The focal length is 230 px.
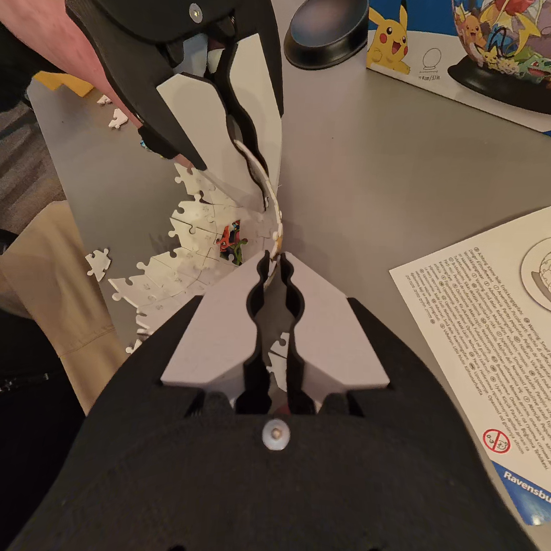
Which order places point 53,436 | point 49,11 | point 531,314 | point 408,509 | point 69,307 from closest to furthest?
point 408,509 < point 49,11 < point 531,314 < point 53,436 < point 69,307

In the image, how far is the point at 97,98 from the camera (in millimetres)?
331

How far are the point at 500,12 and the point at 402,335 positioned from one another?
0.190m

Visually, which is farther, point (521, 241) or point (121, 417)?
point (521, 241)

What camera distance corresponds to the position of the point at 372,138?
7.57 inches

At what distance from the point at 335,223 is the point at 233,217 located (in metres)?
0.085

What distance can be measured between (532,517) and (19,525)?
34.1 centimetres

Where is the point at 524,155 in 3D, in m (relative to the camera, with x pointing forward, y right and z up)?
(0.156, 0.168, 0.081)

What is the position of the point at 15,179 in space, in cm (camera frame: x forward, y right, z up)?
(174.5, -196.3, 72.4)

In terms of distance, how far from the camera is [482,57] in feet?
0.478

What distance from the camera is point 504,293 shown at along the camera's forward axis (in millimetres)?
143

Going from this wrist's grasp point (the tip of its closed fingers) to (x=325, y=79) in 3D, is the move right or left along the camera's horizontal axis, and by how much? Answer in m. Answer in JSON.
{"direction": "right", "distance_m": 0.047}

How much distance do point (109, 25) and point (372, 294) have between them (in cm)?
19.2

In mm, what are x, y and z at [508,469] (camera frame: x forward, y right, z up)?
(126, 127, -106)

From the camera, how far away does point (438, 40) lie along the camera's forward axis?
15.4 centimetres

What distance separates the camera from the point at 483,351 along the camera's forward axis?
141mm

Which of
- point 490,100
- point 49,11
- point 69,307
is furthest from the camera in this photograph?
point 69,307

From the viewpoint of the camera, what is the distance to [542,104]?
14.3 cm

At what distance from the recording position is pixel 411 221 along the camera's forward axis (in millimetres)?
169

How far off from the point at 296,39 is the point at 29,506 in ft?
1.539

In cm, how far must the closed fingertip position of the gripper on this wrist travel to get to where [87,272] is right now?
25.4

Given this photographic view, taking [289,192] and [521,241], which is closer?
[521,241]

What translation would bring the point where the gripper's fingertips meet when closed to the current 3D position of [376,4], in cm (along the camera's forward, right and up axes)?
(1.1, 7.1, 17.6)

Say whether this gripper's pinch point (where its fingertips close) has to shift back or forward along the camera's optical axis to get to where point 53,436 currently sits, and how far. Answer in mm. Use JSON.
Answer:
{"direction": "forward", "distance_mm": 58}

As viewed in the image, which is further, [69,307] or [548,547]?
[69,307]

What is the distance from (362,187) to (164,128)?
14.4 centimetres

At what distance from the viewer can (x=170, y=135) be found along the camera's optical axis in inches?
4.58
